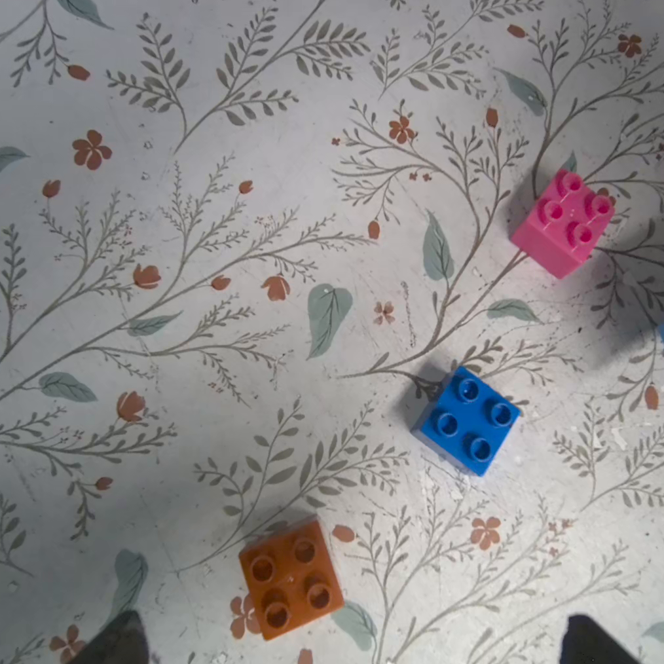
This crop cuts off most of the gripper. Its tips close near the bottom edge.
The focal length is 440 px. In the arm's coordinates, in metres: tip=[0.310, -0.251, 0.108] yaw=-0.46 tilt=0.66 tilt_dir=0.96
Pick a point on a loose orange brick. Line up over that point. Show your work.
Loose orange brick: pixel (290, 579)
Going straight down, the gripper lands at: (343, 559)
Error right in the image ≈ -0.021 m
Error up in the image ≈ -0.004 m
Image right, in the arm's axes = (cos(yaw), sin(yaw)) = (cos(-0.46), sin(-0.46)) = (0.896, -0.444)
Image up, in the arm's axes = (-sin(yaw), cos(yaw)) = (0.444, 0.896)
Move = error right * image right + error up * image up = -0.021 * (0.896, -0.444) + (-0.004) * (0.444, 0.896) = (-0.021, 0.006) m
New position = tip + move = (0.310, -0.251) + (-0.021, 0.006) = (0.289, -0.245) m
Length of the move = sqrt((-0.021)^2 + 0.006^2) = 0.022 m
Lined up before the move (within 0.02 m)? 0.022 >= 0.02, so no
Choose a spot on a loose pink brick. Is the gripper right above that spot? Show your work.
Loose pink brick: pixel (562, 222)
Going straight down, the gripper lands at: (343, 559)
Error right in the image ≈ 0.096 m
Error up in the image ≈ 0.136 m
Image right, in the arm's axes = (cos(yaw), sin(yaw)) = (cos(-0.46), sin(-0.46)) = (0.896, -0.444)
Image up, in the arm's axes = (-sin(yaw), cos(yaw)) = (0.444, 0.896)
Move = error right * image right + error up * image up = 0.096 * (0.896, -0.444) + 0.136 * (0.444, 0.896) = (0.146, 0.079) m
New position = tip + move = (0.310, -0.251) + (0.146, 0.079) = (0.456, -0.172) m
Length of the move = sqrt(0.146^2 + 0.079^2) = 0.166 m
Lined up (within 0.02 m)? 0.166 >= 0.02, so no
